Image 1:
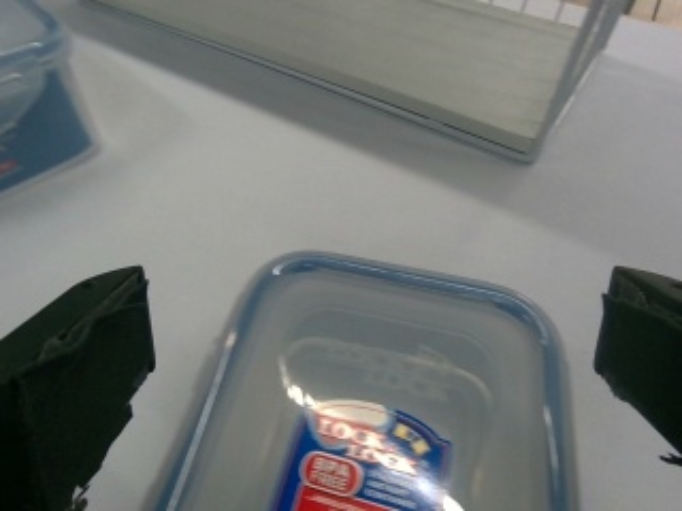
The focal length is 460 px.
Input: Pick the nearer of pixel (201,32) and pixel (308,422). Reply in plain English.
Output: Between pixel (201,32) and pixel (308,422), the one more in the foreground is pixel (308,422).
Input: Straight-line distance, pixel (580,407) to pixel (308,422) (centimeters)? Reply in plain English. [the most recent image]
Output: The segment joining pixel (580,407) and pixel (308,422) has a length of 11.2 centimeters.
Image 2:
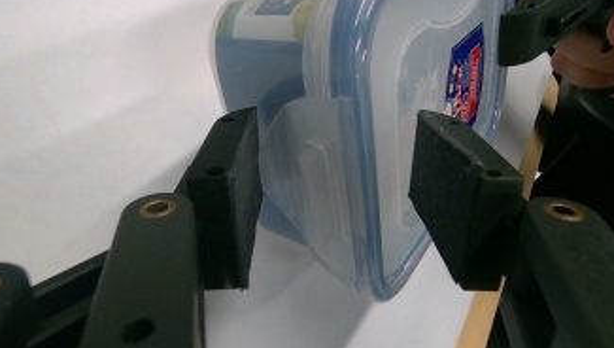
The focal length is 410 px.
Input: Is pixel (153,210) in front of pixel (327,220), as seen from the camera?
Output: yep
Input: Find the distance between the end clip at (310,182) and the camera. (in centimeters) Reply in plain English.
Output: From the viewpoint of this photo, the end clip at (310,182) is 11.0 centimeters away.
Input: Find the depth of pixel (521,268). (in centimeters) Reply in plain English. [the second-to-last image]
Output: The depth of pixel (521,268) is 21.1 centimeters.
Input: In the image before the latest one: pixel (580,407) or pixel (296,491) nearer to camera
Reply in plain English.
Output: Weighing pixel (580,407) against pixel (296,491) for camera distance, the nearer is pixel (296,491).
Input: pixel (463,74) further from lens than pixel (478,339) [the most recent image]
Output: nope
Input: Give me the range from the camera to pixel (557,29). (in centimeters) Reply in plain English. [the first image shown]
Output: In camera coordinates, pixel (557,29) has a depth of 33.1 centimeters.
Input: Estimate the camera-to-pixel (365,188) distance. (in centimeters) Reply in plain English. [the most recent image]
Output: The depth of pixel (365,188) is 10.0 centimeters.
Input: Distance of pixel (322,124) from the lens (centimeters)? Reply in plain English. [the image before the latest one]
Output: The camera is separated from pixel (322,124) by 27.9 centimeters.
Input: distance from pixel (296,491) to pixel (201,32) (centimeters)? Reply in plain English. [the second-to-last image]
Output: The actual distance between pixel (296,491) and pixel (201,32) is close to 32.9 centimeters.
